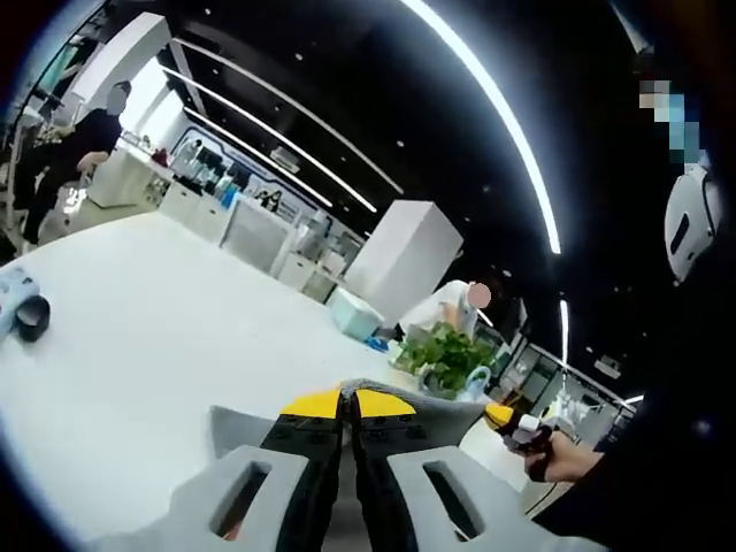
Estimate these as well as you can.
the camera and the grey towel seen at 234,426 more than 0.4 m apart? Yes or no? no
Distance from camera to pixel 533,238 minus distance to pixel 229,429: what is it (m)? Tell me briefly. Pixel 533,238 is 2.54 m farther back.
What distance is the potted green plant seen at 443,359 from the camera at (m)? Tell me briefly. Roughly 0.85 m.
Looking at this photo, is pixel 197,225 or the teal box seen at 357,312 farther from where the picture was taken? Tell me briefly. Pixel 197,225 is the farther one.
Can you tell me whether pixel 444,182 or pixel 312,78 is closer to the camera? Tell me briefly. Going with pixel 312,78.
Give me the depth of pixel 516,105. Measure in m. Tell me briefly. Around 1.19 m.
